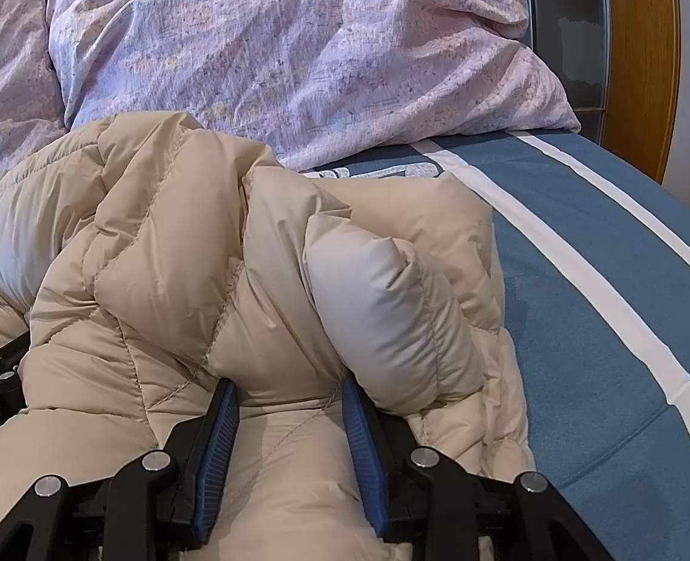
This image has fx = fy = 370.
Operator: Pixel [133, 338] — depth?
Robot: 0.105 m
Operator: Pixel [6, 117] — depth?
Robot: 0.245 m
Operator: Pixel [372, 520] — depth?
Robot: 0.068 m
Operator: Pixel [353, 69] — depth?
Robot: 0.281 m
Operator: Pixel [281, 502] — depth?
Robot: 0.078 m
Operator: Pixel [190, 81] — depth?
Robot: 0.268 m
